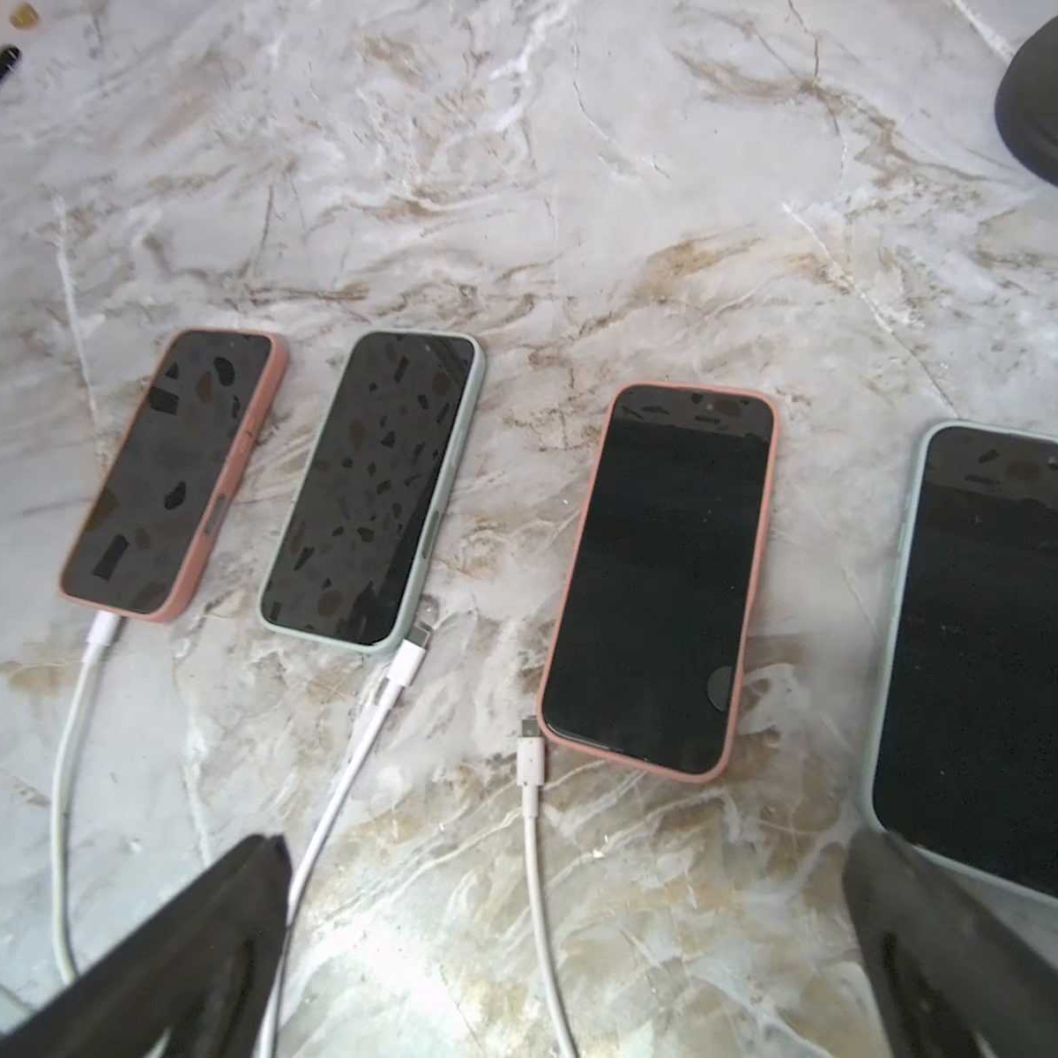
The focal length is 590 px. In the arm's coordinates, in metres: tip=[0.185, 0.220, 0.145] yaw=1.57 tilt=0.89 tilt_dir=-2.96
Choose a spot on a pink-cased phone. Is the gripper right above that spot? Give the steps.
Pink-cased phone: at (684, 777)
Where the gripper would land: (657, 827)
Gap right in the picture ≈ 0.011 m
Gap up in the picture ≈ 0.015 m
Picture right, in the arm's axes = (cos(yaw), sin(yaw)) = (cos(1.57), sin(1.57)) = (0.001, 1.000)
Picture up, in the arm's axes = (-sin(yaw), cos(yaw)) = (-1.000, 0.001)
Move = gap right × picture right + gap up × picture up = 0.011 × (0.001, 1.000) + 0.015 × (-1.000, 0.001) = (-0.015, 0.011) m
New position = tip + move = (0.185, 0.220) + (-0.015, 0.011) = (0.170, 0.231) m
Distance to move = √((-0.015)² + 0.011²) = 0.019 m
Lined up (within 0.02 m)? 0.019 < 0.02, so yes
